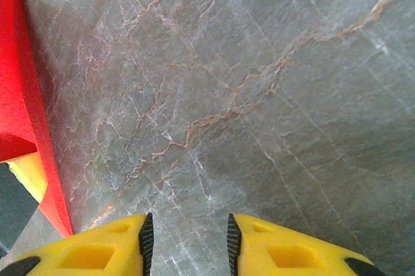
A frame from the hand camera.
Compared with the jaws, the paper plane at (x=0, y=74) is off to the left.
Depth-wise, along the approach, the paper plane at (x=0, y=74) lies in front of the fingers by 6 inches.
